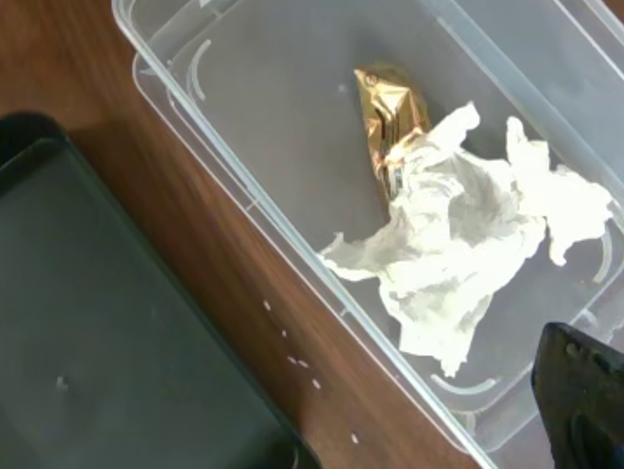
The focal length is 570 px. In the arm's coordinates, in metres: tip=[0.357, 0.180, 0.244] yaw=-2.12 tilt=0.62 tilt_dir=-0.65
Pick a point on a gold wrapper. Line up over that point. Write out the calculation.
Gold wrapper: at (393, 105)
Going straight down, the gripper lands at: (233, 275)
Gap right in the picture ≈ 0.090 m
Gap up in the picture ≈ 0.100 m
Picture right, in the arm's axes = (cos(yaw), sin(yaw)) = (cos(-2.12), sin(-2.12)) = (-0.522, -0.853)
Picture up, in the arm's axes = (-sin(yaw), cos(yaw)) = (0.853, -0.522)
Move = gap right * picture right + gap up * picture up = 0.090 * (-0.522, -0.853) + 0.100 * (0.853, -0.522) = (0.038, -0.129) m
Target = tip + move = (0.357, 0.180) + (0.038, -0.129) = (0.395, 0.051) m
Length of the move = sqrt(0.038^2 + (-0.129)^2) = 0.134 m
Already lined up (within 0.02 m)? 0.134 >= 0.02, so no
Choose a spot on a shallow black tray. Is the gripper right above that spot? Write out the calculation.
Shallow black tray: at (2, 251)
Going straight down, the gripper lands at: (233, 275)
Gap right in the picture ≈ -0.137 m
Gap up in the picture ≈ 0.012 m
Picture right, in the arm's axes = (cos(yaw), sin(yaw)) = (cos(-2.12), sin(-2.12)) = (-0.522, -0.853)
Picture up, in the arm's axes = (-sin(yaw), cos(yaw)) = (0.853, -0.522)
Move = gap right * picture right + gap up * picture up = -0.137 * (-0.522, -0.853) + 0.012 * (0.853, -0.522) = (0.082, 0.111) m
Target = tip + move = (0.357, 0.180) + (0.082, 0.111) = (0.439, 0.291) m
Length of the move = sqrt(0.082^2 + 0.111^2) = 0.138 m
Lined up (within 0.02 m)? 0.138 >= 0.02, so no
